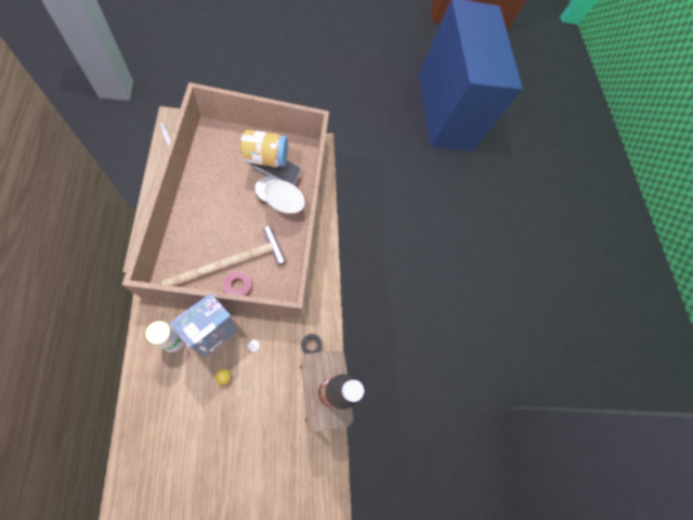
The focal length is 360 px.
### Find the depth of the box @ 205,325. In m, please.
0.75 metres

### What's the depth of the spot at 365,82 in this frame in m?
2.35 metres

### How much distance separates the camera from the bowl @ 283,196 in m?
1.04 metres

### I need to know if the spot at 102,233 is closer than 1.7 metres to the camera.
yes

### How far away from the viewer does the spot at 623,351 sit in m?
2.00 metres

